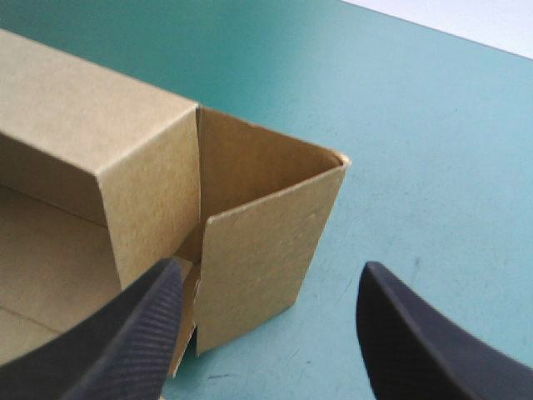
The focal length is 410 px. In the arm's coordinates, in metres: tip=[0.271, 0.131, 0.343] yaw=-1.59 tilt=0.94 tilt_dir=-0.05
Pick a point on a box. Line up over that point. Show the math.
Box: pixel (125, 175)
Where the gripper would land: (250, 392)
Offset right in the picture ≈ -0.076 m
Offset up in the picture ≈ 0.087 m
Picture right, in the arm's axes = (cos(yaw), sin(yaw)) = (cos(-1.59), sin(-1.59)) = (-0.019, -1.000)
Picture up, in the arm's axes = (-sin(yaw), cos(yaw)) = (1.000, -0.019)
Move = offset right × picture right + offset up × picture up = -0.076 × (-0.019, -1.000) + 0.087 × (1.000, -0.019) = (0.088, 0.074) m
Goal = tip + move = (0.271, 0.131) + (0.088, 0.074) = (0.359, 0.205) m
Distance to move = √(0.088² + 0.074²) = 0.115 m
Lined up to begin with (within 0.02 m)? 0.115 ≥ 0.02, so no
